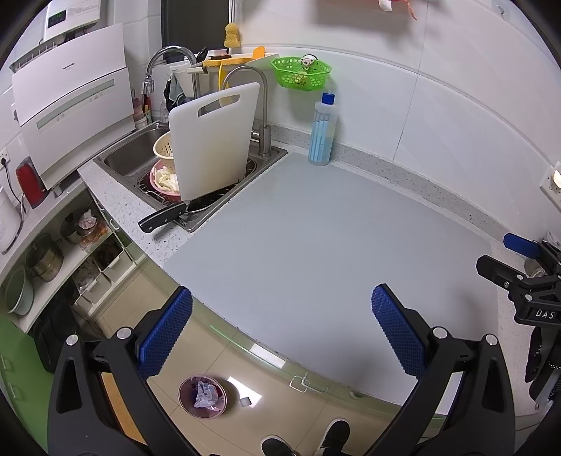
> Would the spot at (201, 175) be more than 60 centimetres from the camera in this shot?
Nope
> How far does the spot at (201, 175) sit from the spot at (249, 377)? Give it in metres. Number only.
0.946
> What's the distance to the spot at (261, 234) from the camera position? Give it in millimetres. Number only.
418
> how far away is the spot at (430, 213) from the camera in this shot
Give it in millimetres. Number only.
490
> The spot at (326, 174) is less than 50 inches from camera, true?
Yep
